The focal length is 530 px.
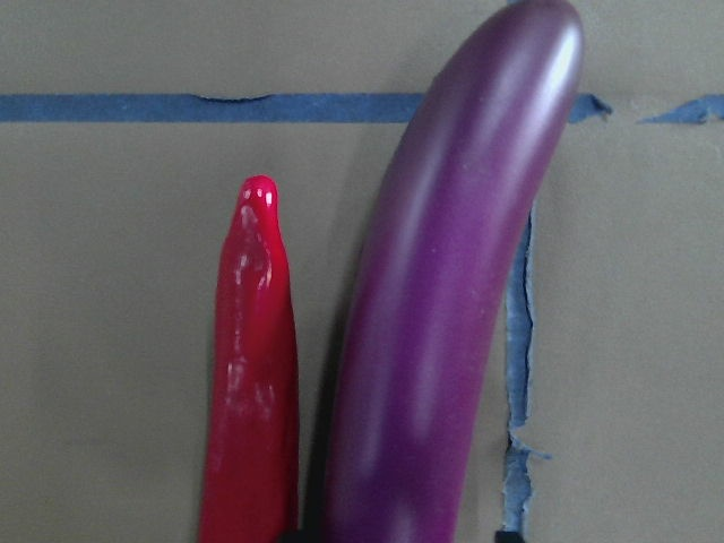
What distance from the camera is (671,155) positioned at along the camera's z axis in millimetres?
174

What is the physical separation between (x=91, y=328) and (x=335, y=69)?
12.3 centimetres

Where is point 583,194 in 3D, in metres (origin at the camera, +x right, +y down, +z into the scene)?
(0.073, -0.027, 0.175)

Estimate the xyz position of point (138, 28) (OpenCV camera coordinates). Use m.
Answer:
(-0.079, -0.087, 0.185)

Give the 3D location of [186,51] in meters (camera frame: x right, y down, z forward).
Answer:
(-0.062, -0.078, 0.184)

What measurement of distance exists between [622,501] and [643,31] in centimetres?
15.6

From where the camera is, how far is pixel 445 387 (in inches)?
5.51

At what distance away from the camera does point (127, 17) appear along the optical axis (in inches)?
7.32

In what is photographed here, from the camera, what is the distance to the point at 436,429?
0.141 m

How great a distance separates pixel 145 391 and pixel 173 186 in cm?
7.1

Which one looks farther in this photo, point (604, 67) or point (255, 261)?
point (604, 67)

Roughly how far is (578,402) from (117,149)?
0.585 feet

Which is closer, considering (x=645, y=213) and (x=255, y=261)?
(x=255, y=261)

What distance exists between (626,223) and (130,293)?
16.9 centimetres

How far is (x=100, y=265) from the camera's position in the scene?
7.18 inches

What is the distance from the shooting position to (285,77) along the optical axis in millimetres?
182

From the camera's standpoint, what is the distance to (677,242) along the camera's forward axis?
0.172 meters

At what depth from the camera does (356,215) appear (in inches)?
7.01

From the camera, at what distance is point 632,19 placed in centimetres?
17.6

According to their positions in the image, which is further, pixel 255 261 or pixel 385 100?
pixel 385 100

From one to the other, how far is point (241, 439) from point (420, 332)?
0.062 metres
